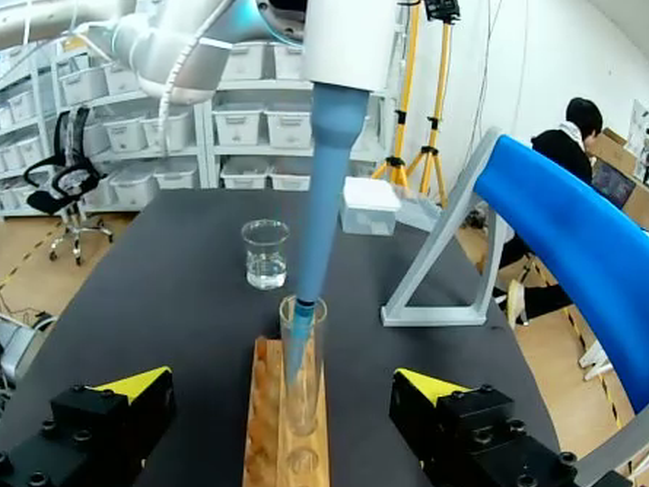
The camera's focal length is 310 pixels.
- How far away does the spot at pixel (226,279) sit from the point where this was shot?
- 44.5 centimetres
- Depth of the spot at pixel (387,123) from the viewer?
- 206.9 centimetres
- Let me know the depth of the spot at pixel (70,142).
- 139.6 centimetres
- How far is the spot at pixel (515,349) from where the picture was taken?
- 37.0 centimetres
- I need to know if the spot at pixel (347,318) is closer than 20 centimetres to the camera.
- Nope
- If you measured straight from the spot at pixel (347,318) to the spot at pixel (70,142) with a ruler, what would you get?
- 205.8 centimetres
